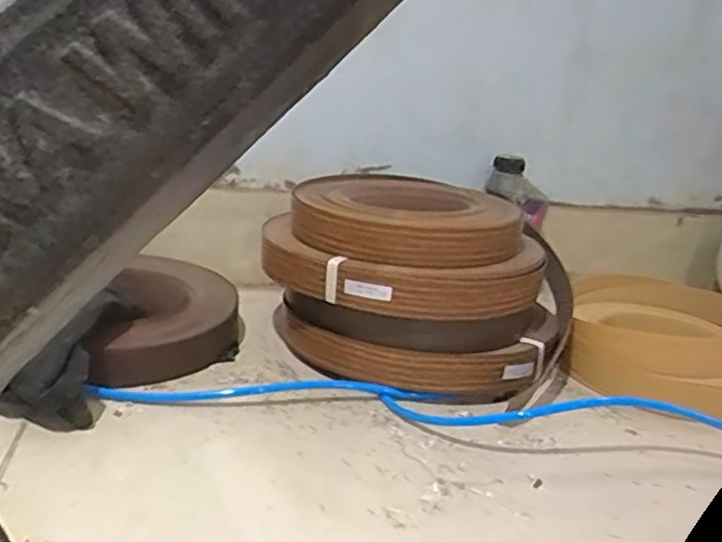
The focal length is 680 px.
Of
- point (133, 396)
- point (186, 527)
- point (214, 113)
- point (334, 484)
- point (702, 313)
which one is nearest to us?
point (214, 113)

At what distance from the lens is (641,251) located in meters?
1.152

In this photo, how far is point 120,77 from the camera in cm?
15.0

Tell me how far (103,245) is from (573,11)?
110.3 centimetres

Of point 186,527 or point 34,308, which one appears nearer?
point 34,308

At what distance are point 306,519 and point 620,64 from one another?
820 mm

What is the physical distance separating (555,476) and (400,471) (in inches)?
5.66

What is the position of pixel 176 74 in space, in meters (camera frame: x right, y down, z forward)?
(-0.041, -0.043, 0.150)

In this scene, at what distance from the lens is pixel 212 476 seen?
0.577 metres

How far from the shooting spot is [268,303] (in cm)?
98.9

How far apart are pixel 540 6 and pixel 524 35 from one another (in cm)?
4.9

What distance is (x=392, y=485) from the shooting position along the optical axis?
1.935ft

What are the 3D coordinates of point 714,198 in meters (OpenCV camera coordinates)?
(0.594, -0.122, 1.149)

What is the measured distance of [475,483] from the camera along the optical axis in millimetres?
603

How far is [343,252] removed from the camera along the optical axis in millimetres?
729

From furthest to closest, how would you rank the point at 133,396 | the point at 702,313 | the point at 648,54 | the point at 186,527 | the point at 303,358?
the point at 648,54 → the point at 702,313 → the point at 303,358 → the point at 133,396 → the point at 186,527

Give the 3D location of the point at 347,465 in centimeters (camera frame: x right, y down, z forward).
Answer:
(-1.2, 17.5, 61.2)

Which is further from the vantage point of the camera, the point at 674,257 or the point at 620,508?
the point at 674,257

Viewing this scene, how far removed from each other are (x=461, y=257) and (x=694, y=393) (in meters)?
0.298

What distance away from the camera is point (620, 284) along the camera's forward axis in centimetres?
97.5

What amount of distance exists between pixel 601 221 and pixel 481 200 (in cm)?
36.6

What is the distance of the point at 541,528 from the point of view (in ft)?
1.821

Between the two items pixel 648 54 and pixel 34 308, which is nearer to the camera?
pixel 34 308
